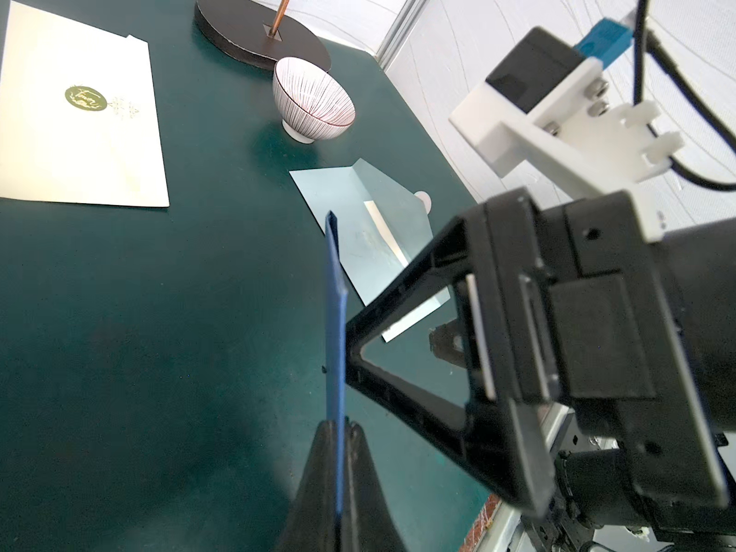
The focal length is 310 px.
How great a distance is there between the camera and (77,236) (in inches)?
8.02

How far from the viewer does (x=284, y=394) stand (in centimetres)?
24.0

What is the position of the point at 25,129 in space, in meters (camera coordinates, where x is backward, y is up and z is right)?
(-0.213, 0.107, -0.265)

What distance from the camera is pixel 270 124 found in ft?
1.251

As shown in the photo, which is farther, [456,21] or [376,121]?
[456,21]

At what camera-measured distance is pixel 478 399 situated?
0.279ft

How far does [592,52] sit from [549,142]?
4.0 centimetres

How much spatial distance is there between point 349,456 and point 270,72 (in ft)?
1.659

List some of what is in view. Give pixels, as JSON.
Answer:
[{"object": "envelope", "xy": [334, 330]}]

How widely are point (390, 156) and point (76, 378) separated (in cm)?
47.8

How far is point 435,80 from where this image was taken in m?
0.677

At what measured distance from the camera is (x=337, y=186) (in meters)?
0.398

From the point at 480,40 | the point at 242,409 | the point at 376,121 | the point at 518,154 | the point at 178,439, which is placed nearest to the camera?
the point at 518,154

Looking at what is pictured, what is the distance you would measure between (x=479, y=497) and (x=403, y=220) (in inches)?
11.12

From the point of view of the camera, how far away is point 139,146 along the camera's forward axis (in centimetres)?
26.3

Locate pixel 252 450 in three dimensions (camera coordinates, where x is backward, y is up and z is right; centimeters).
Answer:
(-21.1, -11.3, -8.1)

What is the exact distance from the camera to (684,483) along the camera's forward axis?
0.228ft

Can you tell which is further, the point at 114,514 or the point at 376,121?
the point at 376,121
